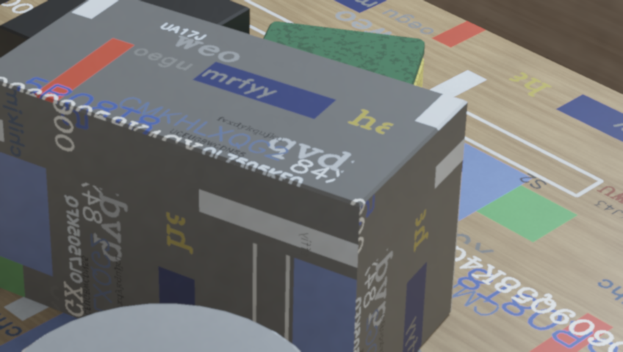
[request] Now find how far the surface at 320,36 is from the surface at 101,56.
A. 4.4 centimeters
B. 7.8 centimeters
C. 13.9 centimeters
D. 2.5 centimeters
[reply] C
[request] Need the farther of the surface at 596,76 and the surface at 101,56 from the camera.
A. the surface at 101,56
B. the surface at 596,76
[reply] B
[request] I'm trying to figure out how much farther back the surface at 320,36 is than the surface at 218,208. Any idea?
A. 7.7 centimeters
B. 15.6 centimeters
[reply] B
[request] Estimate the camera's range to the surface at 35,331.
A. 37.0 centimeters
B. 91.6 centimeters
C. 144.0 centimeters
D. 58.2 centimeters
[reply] D
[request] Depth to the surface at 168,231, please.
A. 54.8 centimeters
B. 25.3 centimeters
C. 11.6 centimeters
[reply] A
